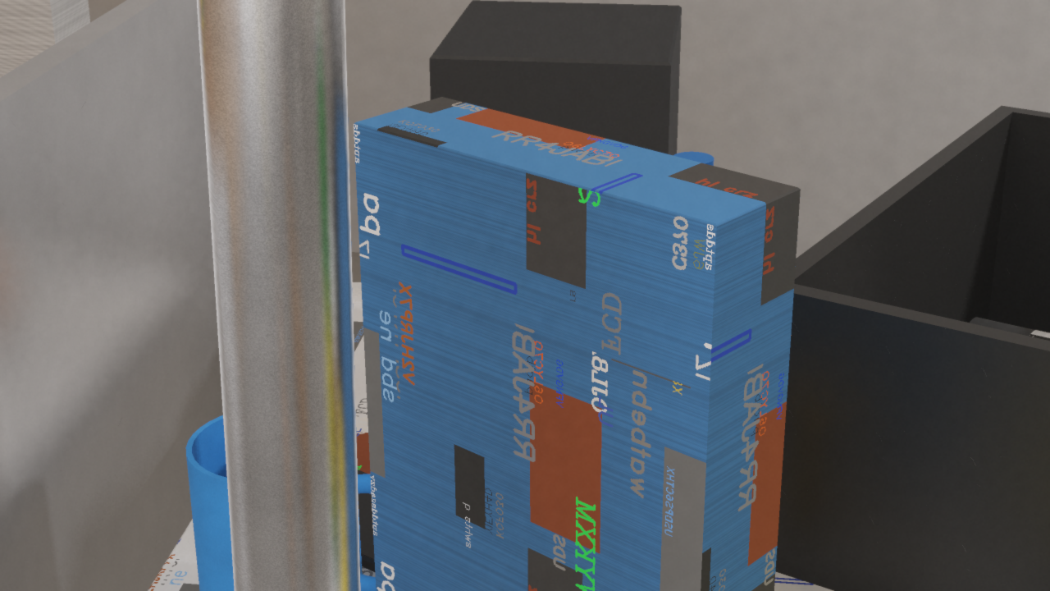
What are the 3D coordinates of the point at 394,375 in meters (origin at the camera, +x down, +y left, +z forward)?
(0.037, 0.061, 0.747)

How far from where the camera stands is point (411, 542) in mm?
777

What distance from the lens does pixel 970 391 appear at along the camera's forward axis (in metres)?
0.798

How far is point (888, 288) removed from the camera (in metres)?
0.989

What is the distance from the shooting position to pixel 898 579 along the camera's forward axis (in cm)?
85.8

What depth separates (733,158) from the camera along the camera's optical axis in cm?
328.0

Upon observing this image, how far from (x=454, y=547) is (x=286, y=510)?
0.230 metres

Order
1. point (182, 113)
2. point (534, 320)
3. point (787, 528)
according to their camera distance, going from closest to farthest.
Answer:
point (534, 320) → point (787, 528) → point (182, 113)

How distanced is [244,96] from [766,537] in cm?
32.2

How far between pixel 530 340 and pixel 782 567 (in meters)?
0.295

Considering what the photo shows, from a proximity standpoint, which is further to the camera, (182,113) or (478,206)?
(182,113)

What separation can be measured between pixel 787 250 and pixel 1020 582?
0.288 metres

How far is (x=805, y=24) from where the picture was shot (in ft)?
10.329

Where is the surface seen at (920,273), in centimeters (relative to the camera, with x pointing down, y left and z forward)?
(-1.4, -25.6, 103.7)

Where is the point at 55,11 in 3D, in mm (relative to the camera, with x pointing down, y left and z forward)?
(-347, 575, 1961)

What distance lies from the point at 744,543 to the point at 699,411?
0.078 meters

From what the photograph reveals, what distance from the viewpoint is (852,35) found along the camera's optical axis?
3.140 meters

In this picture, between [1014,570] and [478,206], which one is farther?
[1014,570]

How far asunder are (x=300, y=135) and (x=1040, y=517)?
1.576 feet

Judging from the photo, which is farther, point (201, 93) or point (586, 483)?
point (201, 93)

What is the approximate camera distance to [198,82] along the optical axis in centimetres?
113.0

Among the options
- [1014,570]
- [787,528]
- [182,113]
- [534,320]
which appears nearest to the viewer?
[534,320]

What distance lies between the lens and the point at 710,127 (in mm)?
3264
